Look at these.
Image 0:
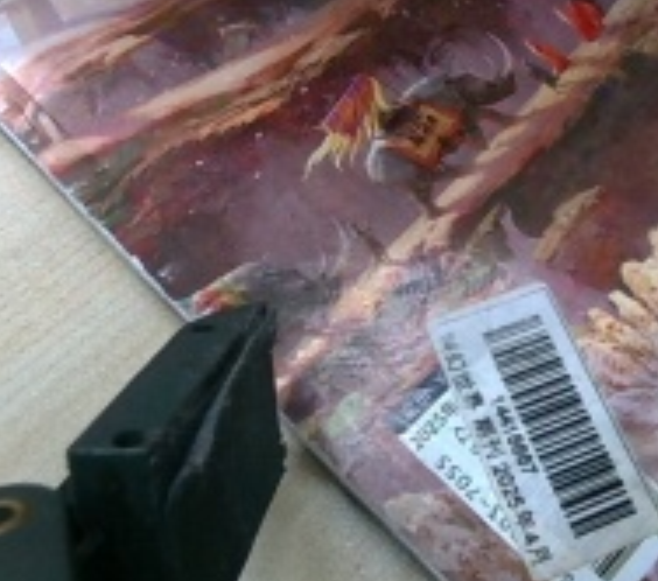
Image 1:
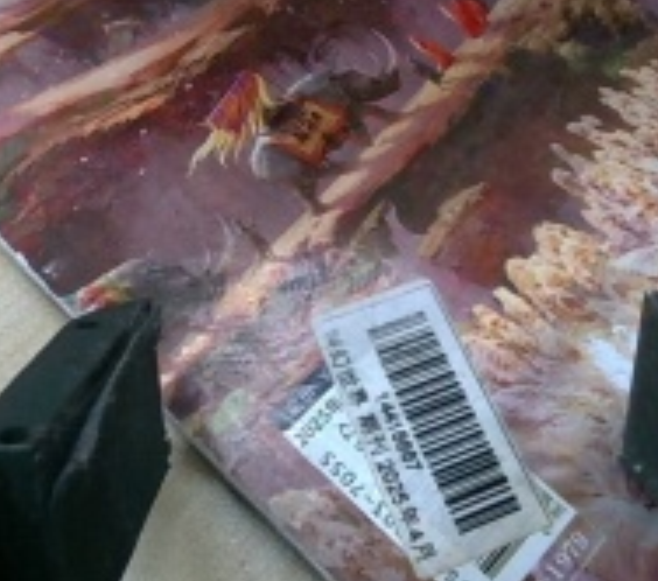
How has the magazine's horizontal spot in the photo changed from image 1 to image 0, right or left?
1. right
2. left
1
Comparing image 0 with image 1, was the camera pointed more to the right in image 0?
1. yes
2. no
2
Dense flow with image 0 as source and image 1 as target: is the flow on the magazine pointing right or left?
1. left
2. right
1
